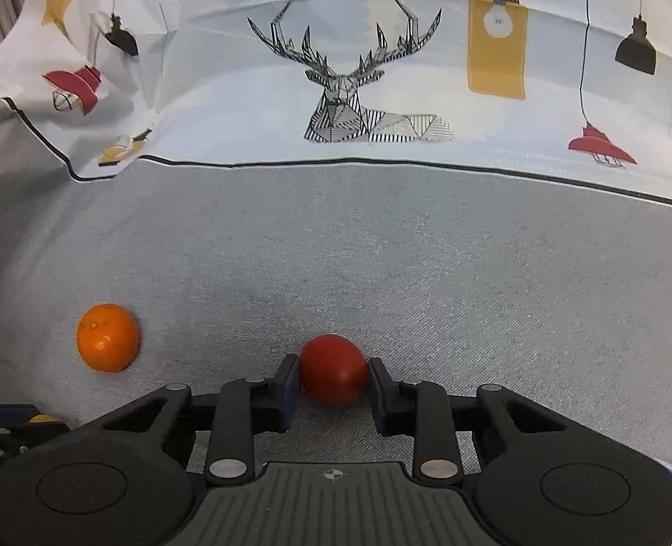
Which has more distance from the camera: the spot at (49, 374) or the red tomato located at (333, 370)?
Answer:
The spot at (49, 374)
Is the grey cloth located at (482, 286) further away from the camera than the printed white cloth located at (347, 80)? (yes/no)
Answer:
No
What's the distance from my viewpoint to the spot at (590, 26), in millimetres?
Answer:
233 millimetres
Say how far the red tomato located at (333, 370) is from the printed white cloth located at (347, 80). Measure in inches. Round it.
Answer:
12 inches
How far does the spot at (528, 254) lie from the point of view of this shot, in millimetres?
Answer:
202 millimetres
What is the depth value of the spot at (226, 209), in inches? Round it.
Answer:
10 inches
